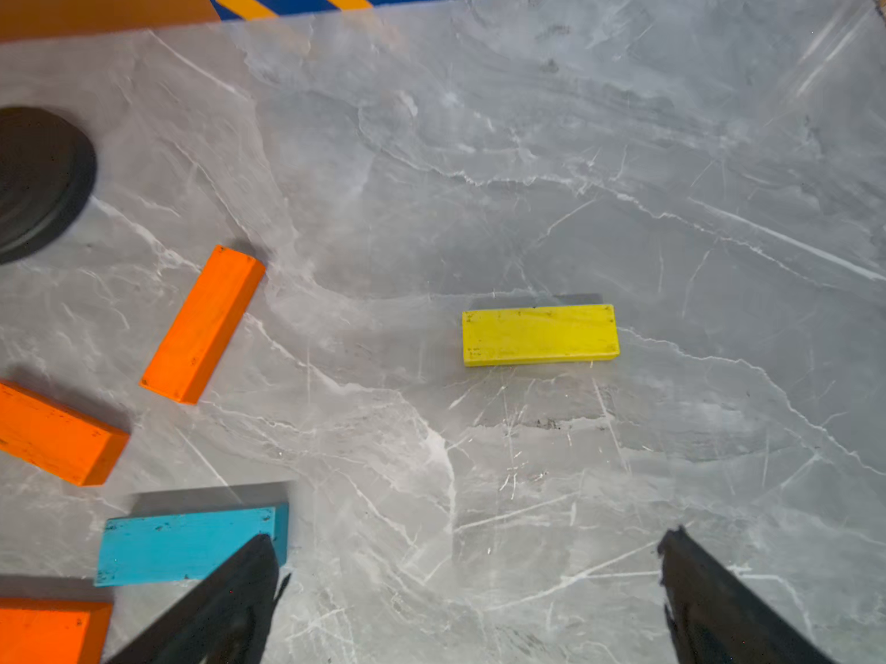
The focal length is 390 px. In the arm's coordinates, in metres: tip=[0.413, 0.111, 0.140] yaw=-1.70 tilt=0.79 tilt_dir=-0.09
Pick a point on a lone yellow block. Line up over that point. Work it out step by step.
Lone yellow block: pixel (540, 332)
Going straight down, the gripper lands at: (480, 511)
Error right in the image ≈ 0.035 m
Error up in the image ≈ 0.091 m
Image right, in the arm's axes = (cos(yaw), sin(yaw)) = (cos(-1.70), sin(-1.70)) = (-0.129, -0.992)
Image up, in the arm's axes = (-sin(yaw), cos(yaw)) = (0.992, -0.129)
Move = error right * image right + error up * image up = 0.035 * (-0.129, -0.992) + 0.091 * (0.992, -0.129) = (0.086, -0.046) m
Target = tip + move = (0.413, 0.111) + (0.086, -0.046) = (0.499, 0.065) m
Distance to move = sqrt(0.086^2 + (-0.046)^2) = 0.098 m
Lined up before the move (within 0.02 m)? 0.098 >= 0.02, so no
